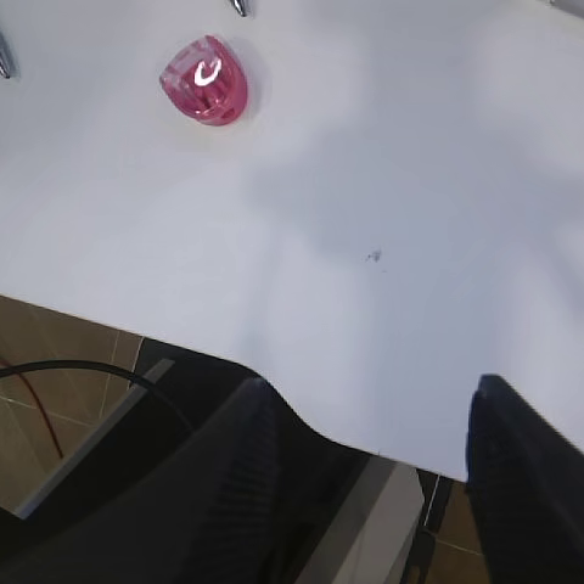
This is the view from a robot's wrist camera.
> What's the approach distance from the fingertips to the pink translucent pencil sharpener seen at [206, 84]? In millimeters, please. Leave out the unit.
208
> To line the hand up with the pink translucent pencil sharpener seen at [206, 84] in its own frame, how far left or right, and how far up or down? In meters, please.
left 0.075 / up 0.034
